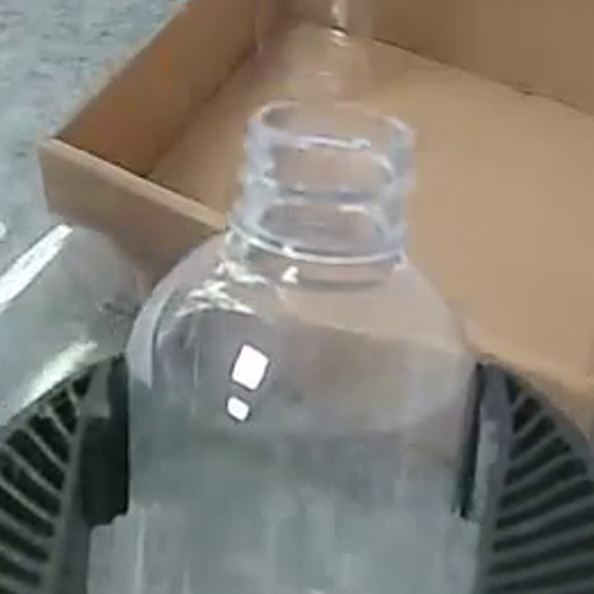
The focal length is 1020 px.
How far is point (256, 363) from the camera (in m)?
0.118
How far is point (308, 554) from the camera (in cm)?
12.2
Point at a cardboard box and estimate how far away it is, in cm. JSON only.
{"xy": [551, 85], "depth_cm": 38.6}
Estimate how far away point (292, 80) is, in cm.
40.1
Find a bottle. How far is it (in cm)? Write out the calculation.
Location: (299, 360)
Endpoints: (130, 408), (462, 446)
Apparent size = sqrt((462 - 130)**2 + (446 - 408)**2) = 334 px
Actual size ~ 4.1 cm
Distance from the camera = focal length * actual size / apparent size = 1020 * 4.1 / 334 = 12.5 cm
